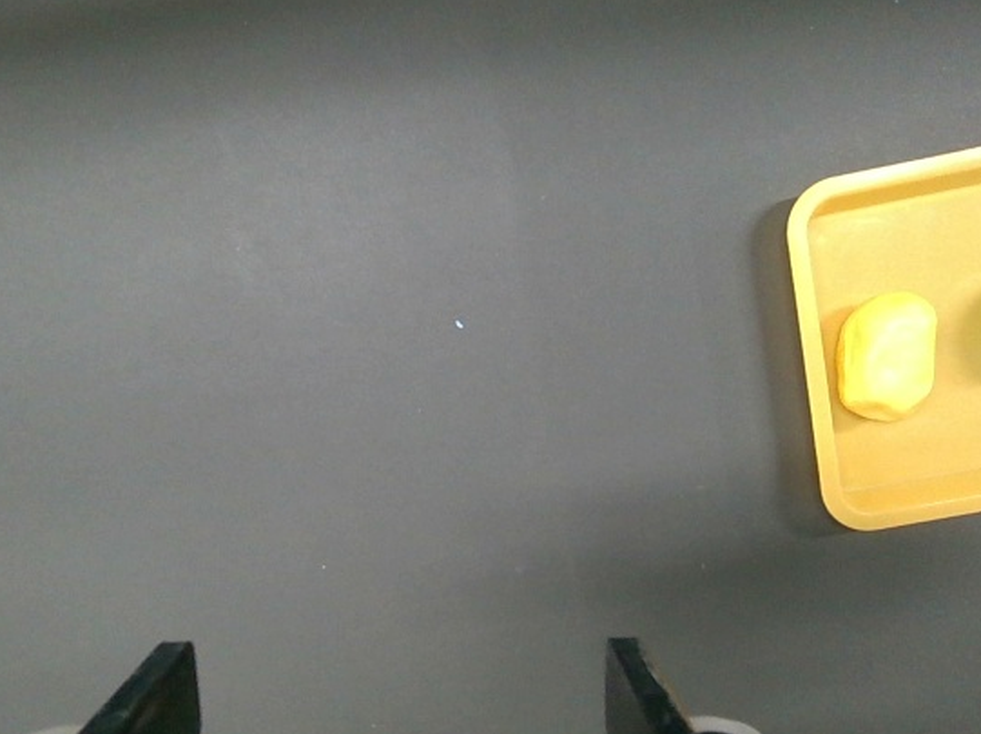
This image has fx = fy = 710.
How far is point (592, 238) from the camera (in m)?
0.536
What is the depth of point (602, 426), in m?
0.555
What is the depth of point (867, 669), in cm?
57.2
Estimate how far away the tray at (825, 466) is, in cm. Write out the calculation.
Real size ≈ 26.4 cm
Opposite edges: (900, 163), (945, 517)
Size in pixels = √((945 − 900)² + (517 − 163)²) = 357 px
Depth = focal length × real size ÷ size in pixels = 710 × 26.4 ÷ 357 = 52.5 cm
